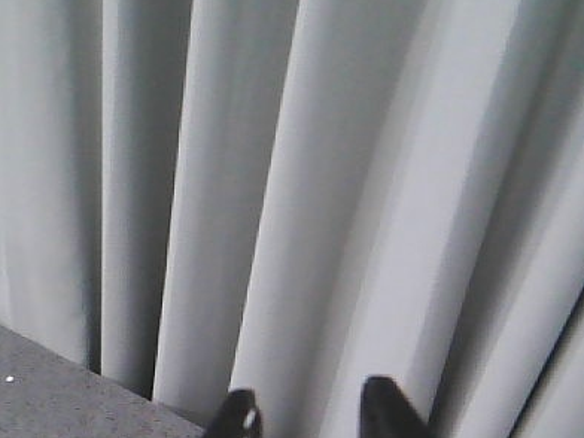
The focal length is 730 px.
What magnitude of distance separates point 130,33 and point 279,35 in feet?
0.40

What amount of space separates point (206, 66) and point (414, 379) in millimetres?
296

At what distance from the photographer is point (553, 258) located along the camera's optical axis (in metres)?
0.49

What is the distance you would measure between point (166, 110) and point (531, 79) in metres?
0.31

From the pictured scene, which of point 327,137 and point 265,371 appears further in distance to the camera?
point 265,371

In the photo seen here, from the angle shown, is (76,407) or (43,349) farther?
(43,349)

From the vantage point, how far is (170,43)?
62.0 cm

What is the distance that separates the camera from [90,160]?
2.271 feet

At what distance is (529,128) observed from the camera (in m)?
0.51

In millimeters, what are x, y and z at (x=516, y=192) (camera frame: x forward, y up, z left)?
(532, 19, -163)

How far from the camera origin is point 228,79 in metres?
0.59

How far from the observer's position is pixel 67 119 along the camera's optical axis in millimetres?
665

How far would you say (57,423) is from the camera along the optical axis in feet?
2.23

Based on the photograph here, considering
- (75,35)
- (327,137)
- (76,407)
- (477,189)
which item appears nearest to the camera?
(477,189)

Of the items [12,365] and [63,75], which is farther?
[12,365]

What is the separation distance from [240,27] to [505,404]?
1.147 ft

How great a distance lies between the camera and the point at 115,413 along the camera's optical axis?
2.309ft

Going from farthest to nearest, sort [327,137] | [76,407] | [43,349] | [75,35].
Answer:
[43,349]
[76,407]
[75,35]
[327,137]

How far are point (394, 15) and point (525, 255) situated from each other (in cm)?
19.5

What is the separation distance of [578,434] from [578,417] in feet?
0.05

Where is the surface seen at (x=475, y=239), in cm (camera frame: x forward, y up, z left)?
(53.3, -1.5, -13.4)

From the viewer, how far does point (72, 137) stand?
674 millimetres

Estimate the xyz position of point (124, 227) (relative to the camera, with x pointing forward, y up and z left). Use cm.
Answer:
(67.5, -0.8, 15.3)
